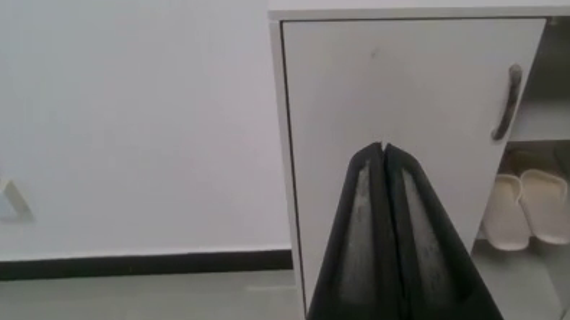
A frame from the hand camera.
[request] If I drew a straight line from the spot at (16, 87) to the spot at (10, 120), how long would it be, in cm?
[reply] 7.5cm.
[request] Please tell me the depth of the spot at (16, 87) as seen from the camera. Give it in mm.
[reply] 817mm.
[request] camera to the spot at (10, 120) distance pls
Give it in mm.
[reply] 861mm.
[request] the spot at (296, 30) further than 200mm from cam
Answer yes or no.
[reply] Yes.
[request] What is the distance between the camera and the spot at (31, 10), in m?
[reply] 0.731m.
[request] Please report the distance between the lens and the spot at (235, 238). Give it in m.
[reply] 1.063m.
